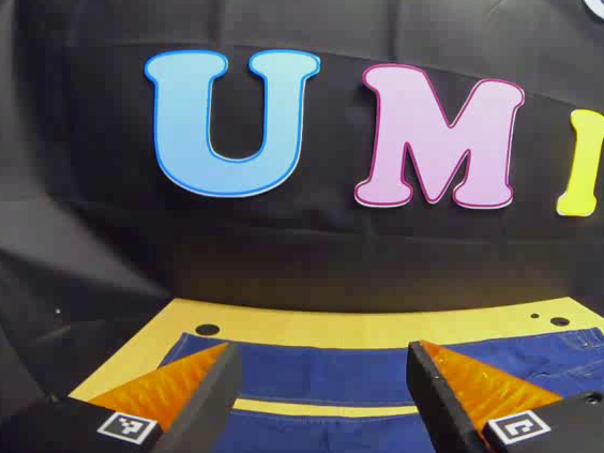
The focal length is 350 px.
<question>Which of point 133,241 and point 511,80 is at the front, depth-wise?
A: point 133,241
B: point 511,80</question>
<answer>B</answer>
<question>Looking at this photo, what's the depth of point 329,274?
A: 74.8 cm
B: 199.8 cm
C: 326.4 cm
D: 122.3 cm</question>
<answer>A</answer>
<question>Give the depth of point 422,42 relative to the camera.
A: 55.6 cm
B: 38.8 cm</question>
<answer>A</answer>
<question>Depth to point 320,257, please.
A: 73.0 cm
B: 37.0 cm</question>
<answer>A</answer>
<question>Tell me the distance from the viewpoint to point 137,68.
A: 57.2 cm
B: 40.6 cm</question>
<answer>A</answer>
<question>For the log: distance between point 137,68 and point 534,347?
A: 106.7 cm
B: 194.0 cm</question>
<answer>A</answer>
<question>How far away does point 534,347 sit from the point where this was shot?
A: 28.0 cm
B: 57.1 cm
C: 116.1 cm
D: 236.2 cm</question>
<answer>B</answer>
